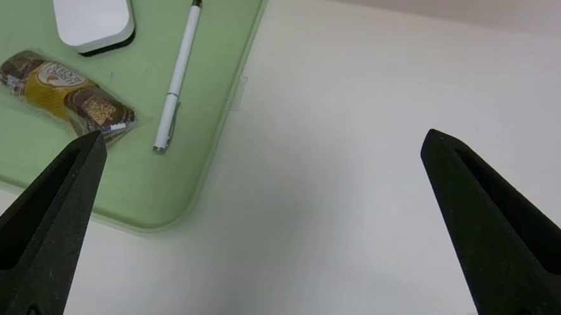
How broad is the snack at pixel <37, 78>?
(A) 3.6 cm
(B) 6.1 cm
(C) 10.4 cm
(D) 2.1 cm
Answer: (A) 3.6 cm
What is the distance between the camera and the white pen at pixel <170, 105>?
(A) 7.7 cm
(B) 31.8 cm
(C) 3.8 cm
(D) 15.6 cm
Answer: (B) 31.8 cm
